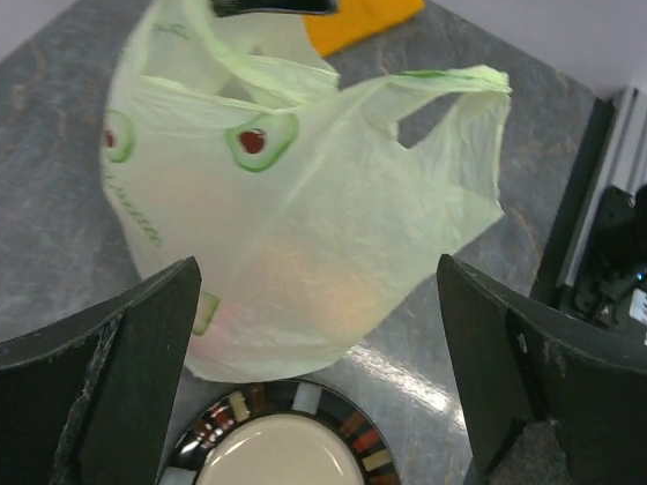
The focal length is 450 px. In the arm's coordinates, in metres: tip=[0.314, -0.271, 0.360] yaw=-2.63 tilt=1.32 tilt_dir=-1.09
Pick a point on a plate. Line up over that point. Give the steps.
Plate: at (288, 432)
Going straight down, the gripper lands at: (280, 365)
Gap right in the image: about 0.011 m
Gap up in the image: about -0.058 m
Image right, in the arm's axes = (cos(yaw), sin(yaw)) = (cos(-2.63), sin(-2.63)) = (-0.872, -0.490)
Image up, in the arm's axes = (-sin(yaw), cos(yaw)) = (0.490, -0.872)
Move = gap right * image right + gap up * image up = 0.011 * (-0.872, -0.490) + (-0.058) * (0.490, -0.872) = (-0.038, 0.045) m
Goal = tip + move = (0.314, -0.271) + (-0.038, 0.045) = (0.276, -0.226) m
Distance to move = sqrt((-0.038)^2 + 0.045^2) = 0.059 m
Lined up already (within 0.02 m)? 0.059 >= 0.02, so no
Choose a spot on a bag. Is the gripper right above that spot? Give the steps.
Bag: at (258, 170)
Going straight down, the gripper lands at: (280, 365)
Gap right in the image: about -0.027 m
Gap up in the image: about 0.118 m
Image right, in the arm's axes = (cos(yaw), sin(yaw)) = (cos(-2.63), sin(-2.63)) = (-0.872, -0.490)
Image up, in the arm's axes = (-sin(yaw), cos(yaw)) = (0.490, -0.872)
Move = gap right * image right + gap up * image up = -0.027 * (-0.872, -0.490) + 0.118 * (0.490, -0.872) = (0.081, -0.090) m
Goal = tip + move = (0.314, -0.271) + (0.081, -0.090) = (0.395, -0.361) m
Distance to move = sqrt(0.081^2 + (-0.090)^2) = 0.121 m
Lined up (within 0.02 m)? 0.121 >= 0.02, so no
